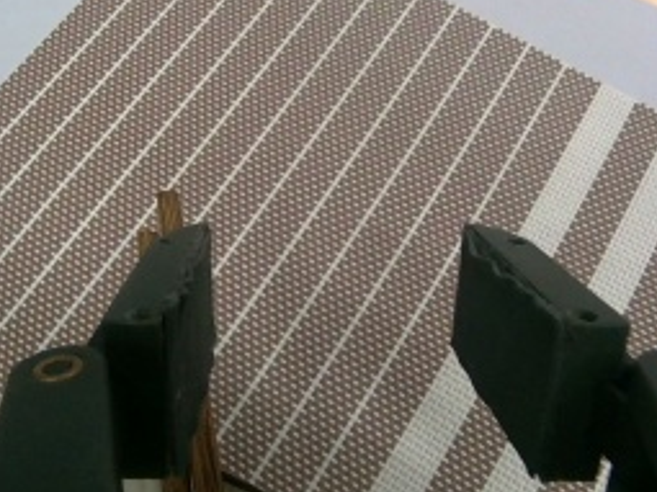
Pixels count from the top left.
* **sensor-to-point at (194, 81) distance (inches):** 6.6
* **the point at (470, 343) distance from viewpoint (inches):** 3.6
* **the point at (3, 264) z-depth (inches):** 5.8
